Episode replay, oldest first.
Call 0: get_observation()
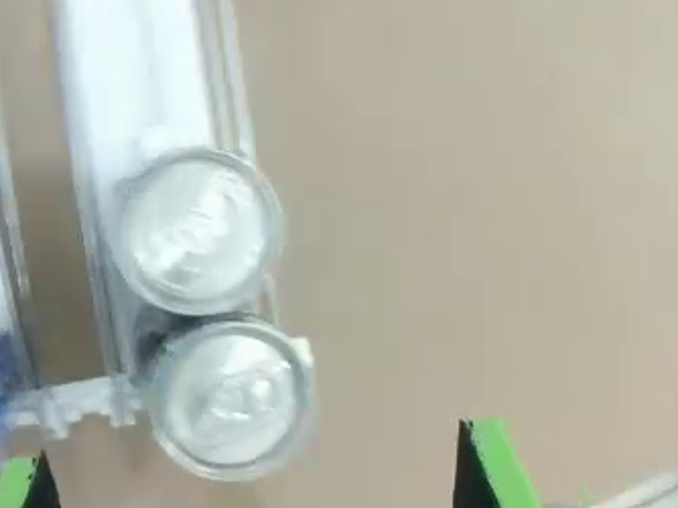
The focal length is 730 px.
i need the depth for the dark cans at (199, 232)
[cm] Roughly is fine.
22 centimeters.
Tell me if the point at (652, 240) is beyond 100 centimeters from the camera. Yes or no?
No.
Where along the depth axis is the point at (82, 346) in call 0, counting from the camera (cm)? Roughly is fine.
35 centimeters.
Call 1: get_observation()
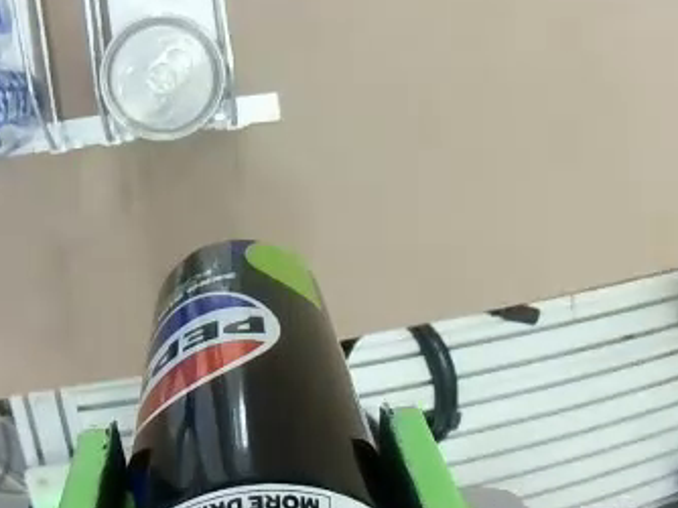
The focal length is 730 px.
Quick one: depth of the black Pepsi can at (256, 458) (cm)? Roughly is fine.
12 centimeters.
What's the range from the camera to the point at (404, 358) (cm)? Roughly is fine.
67 centimeters.
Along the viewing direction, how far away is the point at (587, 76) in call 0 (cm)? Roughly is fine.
45 centimeters.
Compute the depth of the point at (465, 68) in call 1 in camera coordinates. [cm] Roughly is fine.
48 centimeters.
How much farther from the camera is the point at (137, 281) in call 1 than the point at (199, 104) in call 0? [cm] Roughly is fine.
10 centimeters.
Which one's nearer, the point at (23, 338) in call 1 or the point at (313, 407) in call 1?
The point at (313, 407) in call 1.
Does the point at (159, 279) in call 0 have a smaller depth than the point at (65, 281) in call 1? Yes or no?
Yes.
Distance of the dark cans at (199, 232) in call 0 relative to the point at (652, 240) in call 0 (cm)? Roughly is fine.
36 centimeters.
